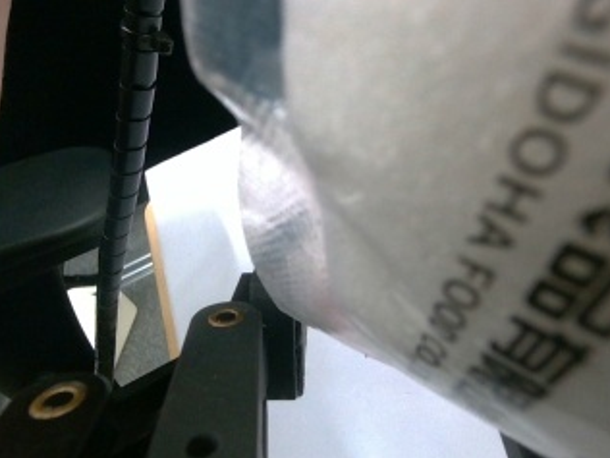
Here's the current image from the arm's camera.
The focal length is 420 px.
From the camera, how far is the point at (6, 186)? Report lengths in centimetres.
24.9 centimetres
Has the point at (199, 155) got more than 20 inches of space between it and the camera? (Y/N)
N
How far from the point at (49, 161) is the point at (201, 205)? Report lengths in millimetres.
105 millimetres
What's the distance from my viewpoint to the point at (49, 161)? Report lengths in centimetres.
26.8 centimetres
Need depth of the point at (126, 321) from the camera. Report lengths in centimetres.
121.1 centimetres
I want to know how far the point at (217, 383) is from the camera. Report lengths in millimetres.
62 millimetres
